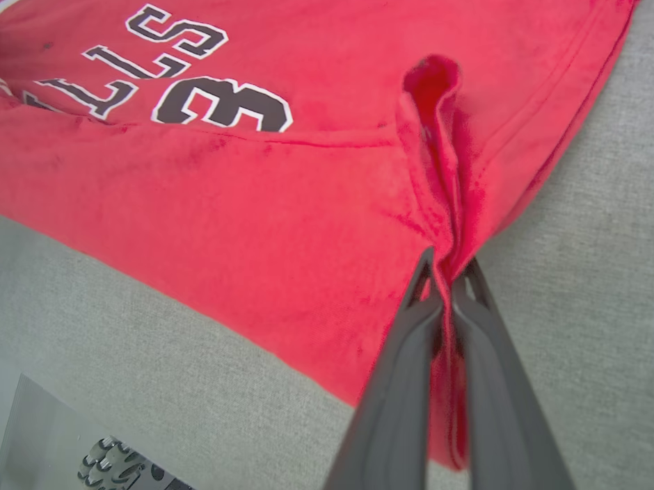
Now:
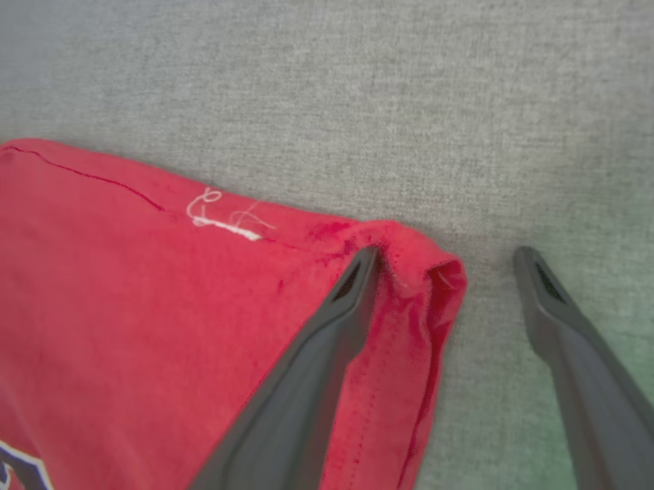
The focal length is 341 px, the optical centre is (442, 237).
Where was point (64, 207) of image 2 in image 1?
[333, 12]
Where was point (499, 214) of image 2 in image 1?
out of view
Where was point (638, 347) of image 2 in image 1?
out of view
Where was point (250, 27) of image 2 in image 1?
out of view
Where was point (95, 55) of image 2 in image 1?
out of view
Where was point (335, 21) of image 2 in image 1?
out of view
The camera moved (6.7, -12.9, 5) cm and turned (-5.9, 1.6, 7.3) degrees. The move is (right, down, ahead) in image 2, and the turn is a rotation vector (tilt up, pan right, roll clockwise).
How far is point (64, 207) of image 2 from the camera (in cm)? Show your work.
In image 1: (333, 12)
Lens distortion: too large to triangulate
Estimated depth: about 13.0 cm
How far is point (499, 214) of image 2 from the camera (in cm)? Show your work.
In image 1: out of view, so can't triangulate
Estimated depth: about 9.8 cm
